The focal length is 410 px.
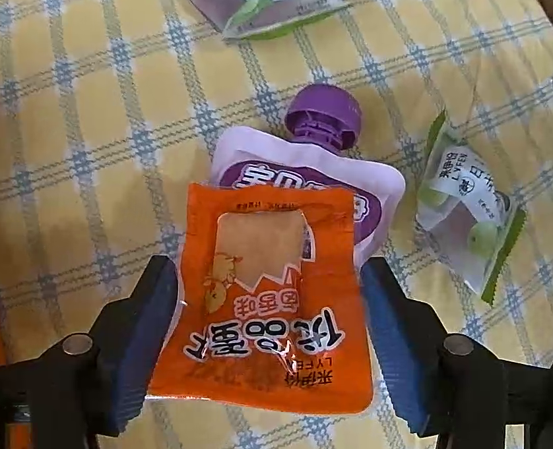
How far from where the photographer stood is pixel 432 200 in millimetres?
161

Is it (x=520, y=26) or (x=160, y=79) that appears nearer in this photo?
(x=160, y=79)

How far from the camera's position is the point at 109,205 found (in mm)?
160

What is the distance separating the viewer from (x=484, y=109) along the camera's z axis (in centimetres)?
19.8

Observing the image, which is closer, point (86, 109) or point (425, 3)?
point (86, 109)

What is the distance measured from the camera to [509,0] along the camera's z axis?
216 millimetres

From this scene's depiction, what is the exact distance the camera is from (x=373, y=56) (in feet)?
0.624

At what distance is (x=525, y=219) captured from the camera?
0.193 metres

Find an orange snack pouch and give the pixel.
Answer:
(267, 304)

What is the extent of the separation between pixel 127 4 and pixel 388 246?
6.75 inches

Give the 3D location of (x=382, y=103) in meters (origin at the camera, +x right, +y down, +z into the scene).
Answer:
(0.052, -0.058, 0.187)

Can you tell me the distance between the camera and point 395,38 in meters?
0.194

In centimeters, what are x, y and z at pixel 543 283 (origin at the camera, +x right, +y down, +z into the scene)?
(14.7, 3.8, 19.0)

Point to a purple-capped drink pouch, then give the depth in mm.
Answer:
(323, 159), 157 mm

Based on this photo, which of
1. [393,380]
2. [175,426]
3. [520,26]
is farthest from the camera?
[520,26]

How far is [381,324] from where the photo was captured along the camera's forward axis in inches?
3.97

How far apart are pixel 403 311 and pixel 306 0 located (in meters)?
0.142

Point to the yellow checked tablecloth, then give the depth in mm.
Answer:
(112, 67), 167 mm

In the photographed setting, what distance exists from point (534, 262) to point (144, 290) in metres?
0.197

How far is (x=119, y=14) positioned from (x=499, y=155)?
0.211m
